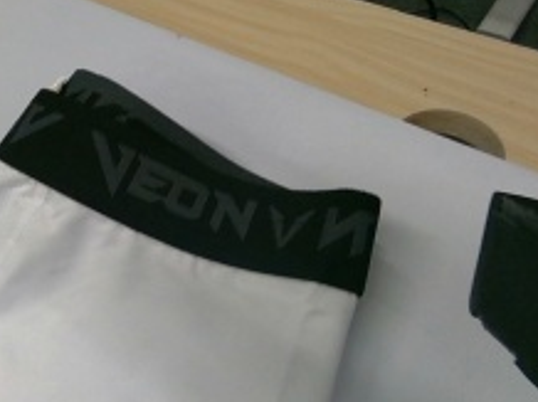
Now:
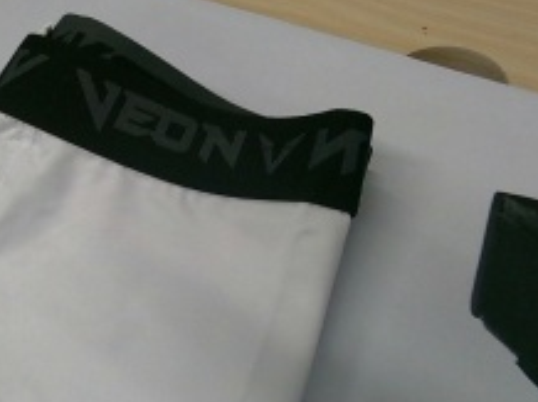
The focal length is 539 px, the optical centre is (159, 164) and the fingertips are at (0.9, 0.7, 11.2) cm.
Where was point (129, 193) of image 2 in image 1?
[140, 259]
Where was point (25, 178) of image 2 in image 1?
[37, 237]
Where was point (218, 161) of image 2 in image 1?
[228, 231]
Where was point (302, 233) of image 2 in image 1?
[310, 313]
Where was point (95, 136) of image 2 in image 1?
[108, 200]
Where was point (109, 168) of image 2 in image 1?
[121, 233]
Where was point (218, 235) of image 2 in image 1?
[227, 308]
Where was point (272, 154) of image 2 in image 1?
[282, 228]
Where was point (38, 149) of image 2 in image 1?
[50, 208]
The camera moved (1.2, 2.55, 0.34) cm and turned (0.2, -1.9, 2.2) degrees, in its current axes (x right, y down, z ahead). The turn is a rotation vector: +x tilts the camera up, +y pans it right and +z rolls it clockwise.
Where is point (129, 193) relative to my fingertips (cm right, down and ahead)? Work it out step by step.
Match in image 1: (140, 259)
Lens distortion: small
Corrected for the turn = (140, 259) rotated by (-0.2, 1.9, -2.2) degrees = (162, 261)
Disparity in y = 261 - 193 = 68 px
Pixels from centre = 261 - 164 = 97 px
Depth = (focal length * move down - pixels from centre * move ahead) / disparity = (539 * 2.55 - 97 * 0.34) / 68 = (1374.45 - 32.98) / 68 = 1341.47 / 68 = 19.7 cm
Right of the camera = (x - centre x) * depth / focal length = (129 - 159) * 19.7 / 539 = -1.1 cm
Down from the camera = (y - centre y) * depth / focal length = (193 - 164) * 19.7 / 539 = 1.1 cm
From the fingertips = (right, down, depth) - fingertips = (-1.1, 1.1, 19.7) - (0.9, 0.7, 11.2) = (-2.0, 0.4, 8.5) cm
Would the fingertips close on that exact spot? no
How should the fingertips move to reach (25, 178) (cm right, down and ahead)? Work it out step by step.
Match in image 1: (37, 237)
Lens distortion: small
Corrected for the turn = (37, 237) rotated by (-0.2, 1.9, -2.2) degrees = (58, 243)
Disparity in y = 243 - 178 = 65 px
Pixels from centre = 243 - 164 = 79 px
Depth = (focal length * move down - pixels from centre * move ahead) / disparity = (539 * 2.55 - 79 * 0.34) / 65 = (1374.45 - 26.86) / 65 = 1347.59 / 65 = 20.7 cm
Right of the camera = (x - centre x) * depth / focal length = (25 - 159) * 20.7 / 539 = -5.1 cm
Down from the camera = (y - centre y) * depth / focal length = (178 - 164) * 20.7 / 539 = 0.5 cm
From the fingertips = (right, down, depth) - fingertips = (-5.1, 0.5, 20.7) - (0.9, 0.7, 11.2) = (-6.0, -0.2, 9.5) cm
Would the fingertips close on that exact spot? no
